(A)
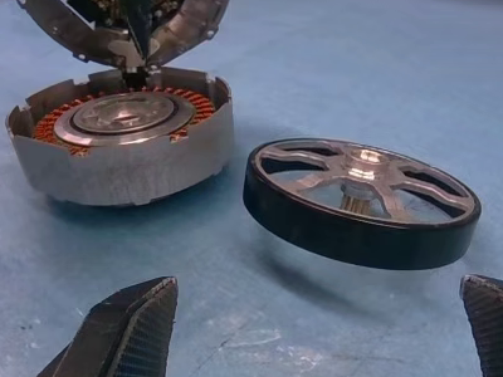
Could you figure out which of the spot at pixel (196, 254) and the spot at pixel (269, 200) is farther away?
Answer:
Of the spot at pixel (196, 254) and the spot at pixel (269, 200), the more remote from the camera is the spot at pixel (196, 254).
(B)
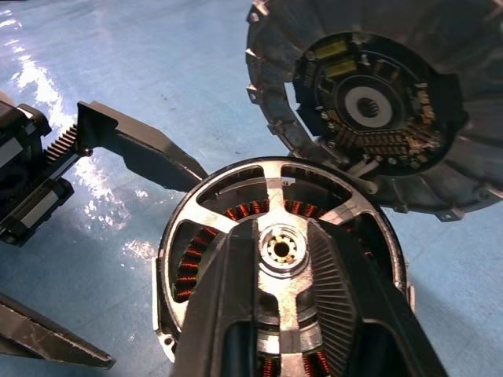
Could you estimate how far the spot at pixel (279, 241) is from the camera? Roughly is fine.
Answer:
Looking through the camera, the spot at pixel (279, 241) is about 4 inches away.
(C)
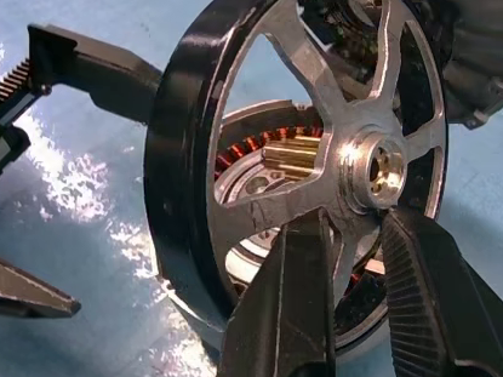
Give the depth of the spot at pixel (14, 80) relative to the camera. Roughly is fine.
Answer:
Relative to the camera, the spot at pixel (14, 80) sits at a depth of 7 inches.
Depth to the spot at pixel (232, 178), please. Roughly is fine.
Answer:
From where the picture was taken, the spot at pixel (232, 178) is about 6 inches away.
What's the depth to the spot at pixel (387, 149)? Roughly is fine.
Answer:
The distance between the lens and the spot at pixel (387, 149) is 4 inches.
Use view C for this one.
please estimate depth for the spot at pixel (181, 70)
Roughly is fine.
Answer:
The depth of the spot at pixel (181, 70) is 3 inches.
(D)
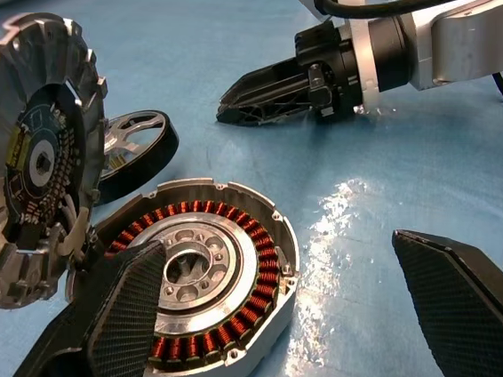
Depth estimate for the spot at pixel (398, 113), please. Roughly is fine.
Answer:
The picture puts the spot at pixel (398, 113) at a depth of 10 inches.
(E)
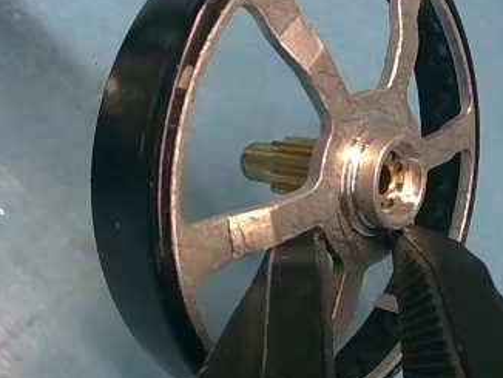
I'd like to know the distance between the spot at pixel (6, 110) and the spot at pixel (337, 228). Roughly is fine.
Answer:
The distance of the spot at pixel (6, 110) from the spot at pixel (337, 228) is about 4 inches.
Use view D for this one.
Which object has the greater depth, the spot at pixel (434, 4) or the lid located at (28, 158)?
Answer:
Depth comparison of the spot at pixel (434, 4) and the lid located at (28, 158): the farther is the spot at pixel (434, 4).
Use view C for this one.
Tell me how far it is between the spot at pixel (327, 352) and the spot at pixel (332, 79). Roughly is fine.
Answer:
From the spot at pixel (327, 352) to the spot at pixel (332, 79) it is 2 inches.
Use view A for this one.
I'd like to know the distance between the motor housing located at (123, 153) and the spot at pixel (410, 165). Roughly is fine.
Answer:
The straight-line distance between the motor housing located at (123, 153) and the spot at pixel (410, 165) is 5 inches.
